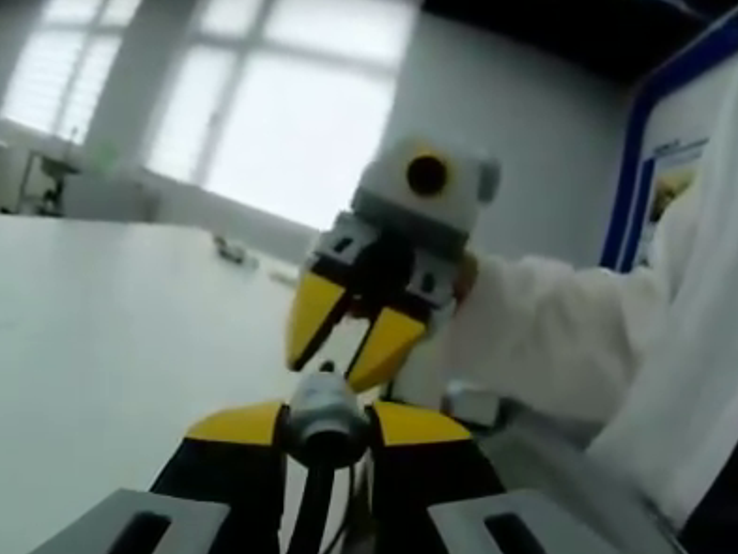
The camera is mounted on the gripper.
| which nearer the point at column 14, row 30 or the gland at column 325, row 417 | gland at column 325, row 417 |
| Euclidean distance the point at column 154, row 275 to the gland at column 325, row 417 (metres) | 1.1 |
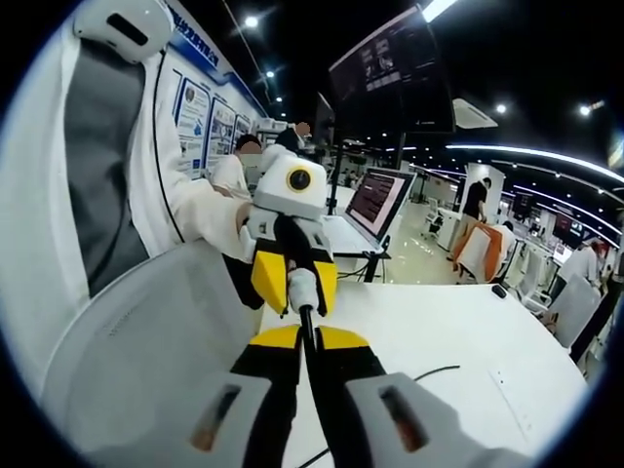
| which nearer the open laptop at column 375, row 200 or the point at column 147, row 247 | point at column 147, row 247 |
| Euclidean distance the open laptop at column 375, row 200 to the gland at column 300, row 289 (metres) | 0.6 |
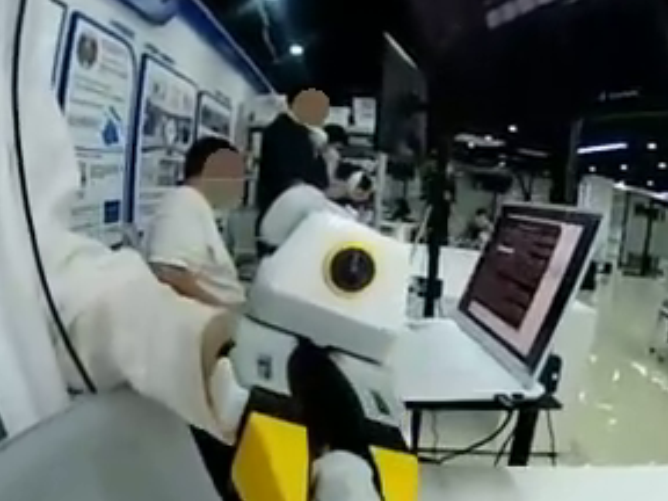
| which nearer the point at column 608, row 165 or the gland at column 344, row 495 | gland at column 344, row 495 |
| Euclidean distance the point at column 128, row 96 to the gland at column 344, row 495 (metres) | 2.8 |
